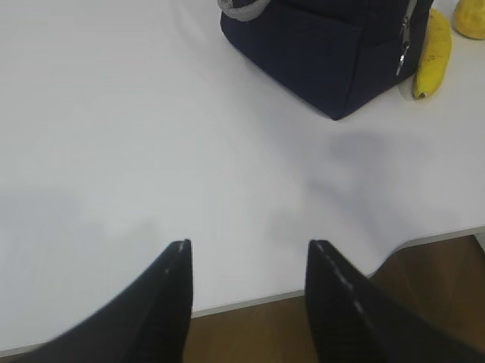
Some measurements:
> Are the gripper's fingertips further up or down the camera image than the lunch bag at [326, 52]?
down
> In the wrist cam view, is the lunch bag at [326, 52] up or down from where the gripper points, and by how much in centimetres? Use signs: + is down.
-5.5
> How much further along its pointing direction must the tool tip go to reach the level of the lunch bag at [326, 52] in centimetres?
22.4
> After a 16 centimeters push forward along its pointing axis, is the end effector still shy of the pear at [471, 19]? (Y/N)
Y
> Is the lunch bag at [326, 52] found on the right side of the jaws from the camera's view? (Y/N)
Y
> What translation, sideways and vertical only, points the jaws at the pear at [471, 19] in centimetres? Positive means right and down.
[+24.5, -8.2]
